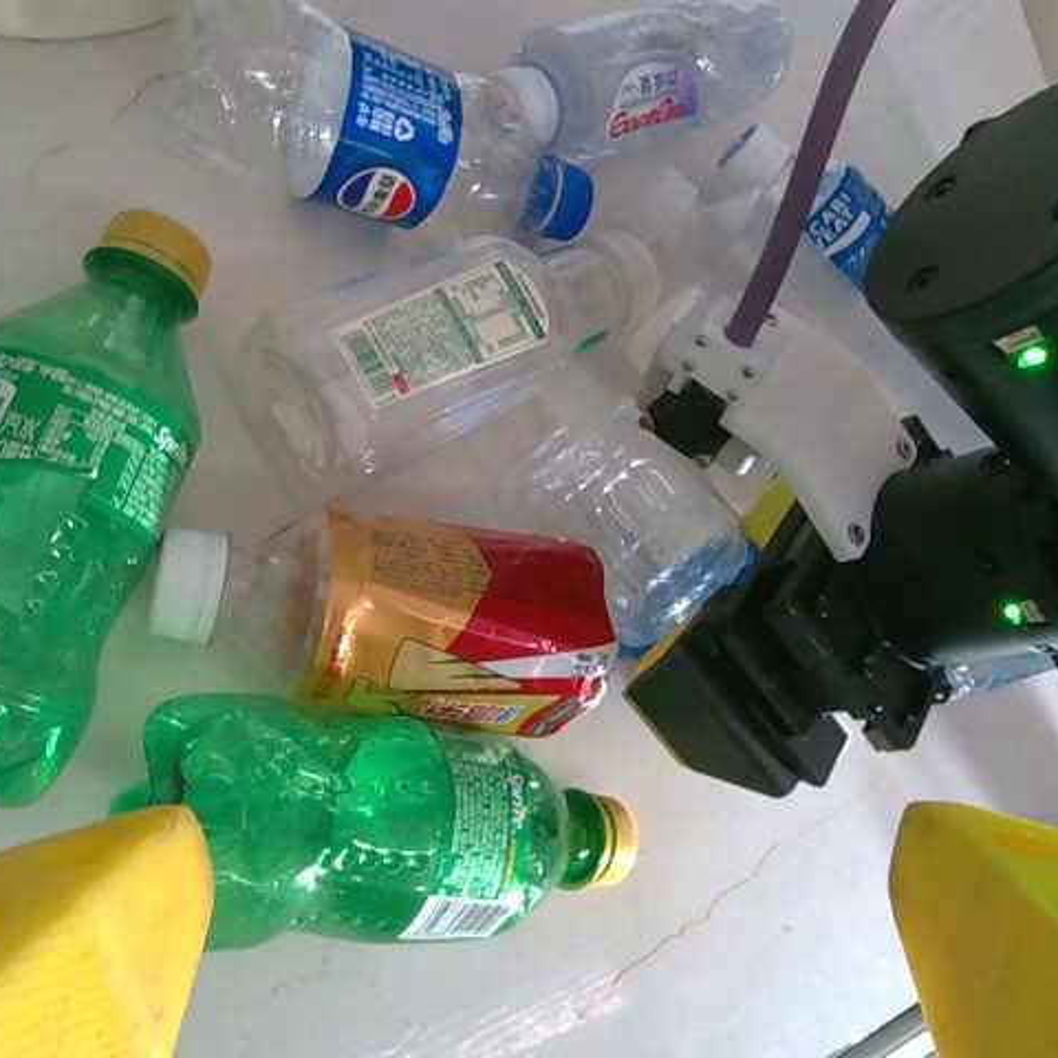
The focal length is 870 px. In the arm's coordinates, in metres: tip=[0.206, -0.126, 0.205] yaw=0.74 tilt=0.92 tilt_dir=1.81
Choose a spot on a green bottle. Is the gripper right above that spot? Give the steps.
Green bottle: at (40, 468)
Where the gripper would land: (248, 835)
Offset right in the picture ≈ -0.055 m
Offset up in the picture ≈ 0.080 m
Picture right, in the arm's axes = (cos(yaw), sin(yaw)) = (cos(0.74), sin(0.74)) = (0.738, 0.674)
Picture up, in the arm's axes = (-sin(yaw), cos(yaw)) = (-0.674, 0.738)
Move = offset right × picture right + offset up × picture up = -0.055 × (0.738, 0.674) + 0.080 × (-0.674, 0.738) = (-0.095, 0.022) m
Goal = tip + move = (0.206, -0.126) + (-0.095, 0.022) = (0.111, -0.104) m
Length of the move = √((-0.095)² + 0.022²) = 0.098 m
Lined up (within 0.02 m)? 0.098 ≥ 0.02, so no
